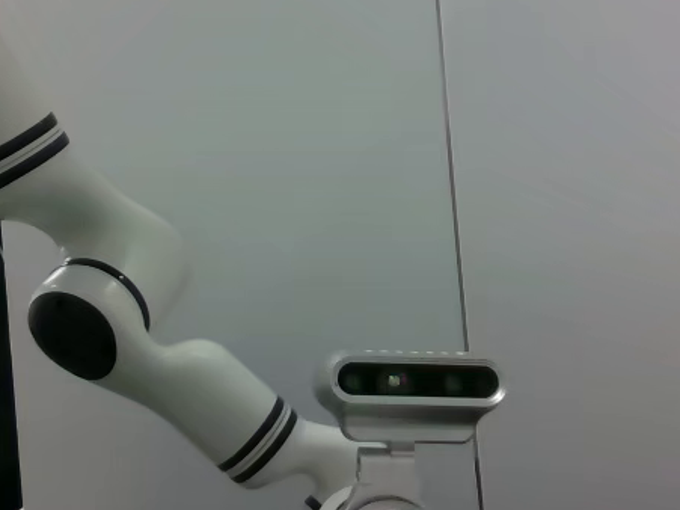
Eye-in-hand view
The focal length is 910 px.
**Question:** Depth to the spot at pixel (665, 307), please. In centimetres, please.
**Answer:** I'd estimate 84.0 cm.

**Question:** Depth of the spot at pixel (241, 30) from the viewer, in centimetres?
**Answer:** Depth: 82.7 cm.

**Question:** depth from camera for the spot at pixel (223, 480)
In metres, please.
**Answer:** Depth: 0.833 m.

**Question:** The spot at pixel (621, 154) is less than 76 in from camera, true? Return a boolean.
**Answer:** true

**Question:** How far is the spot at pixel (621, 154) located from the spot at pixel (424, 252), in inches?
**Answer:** roughly 7.9 in

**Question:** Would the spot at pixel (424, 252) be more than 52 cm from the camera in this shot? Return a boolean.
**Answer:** true

